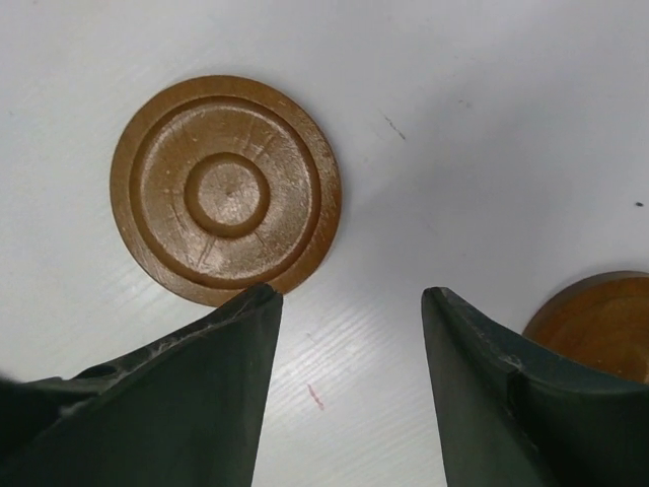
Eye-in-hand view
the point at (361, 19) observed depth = 7.9 in
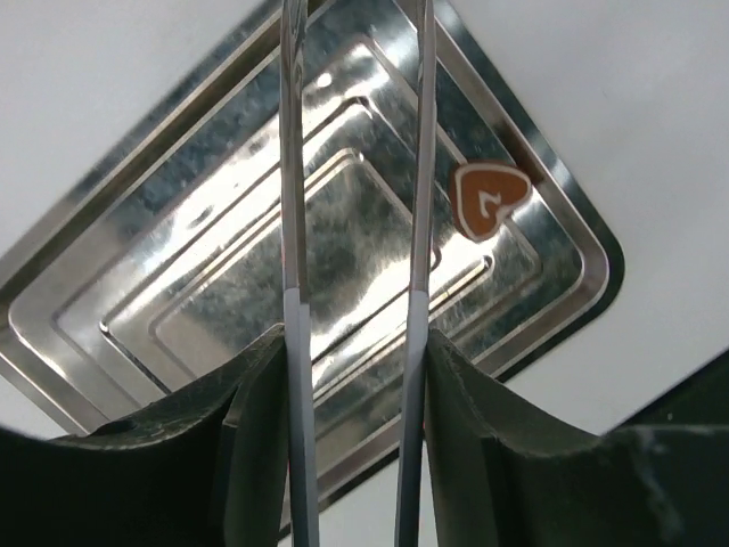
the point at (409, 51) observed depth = 10.6 in
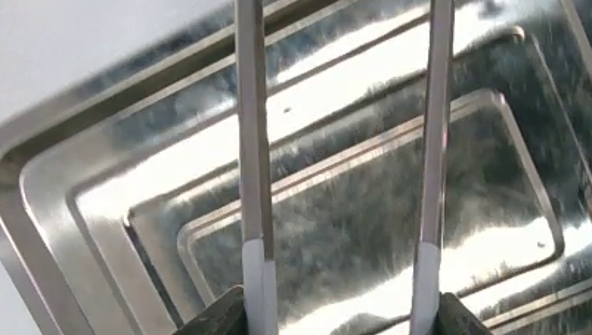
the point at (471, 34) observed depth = 11.5 in
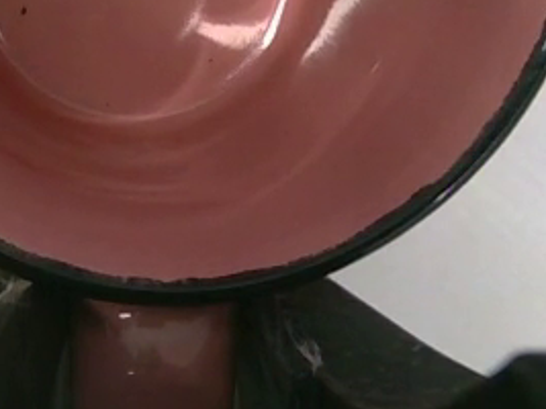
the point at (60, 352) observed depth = 4.0 in
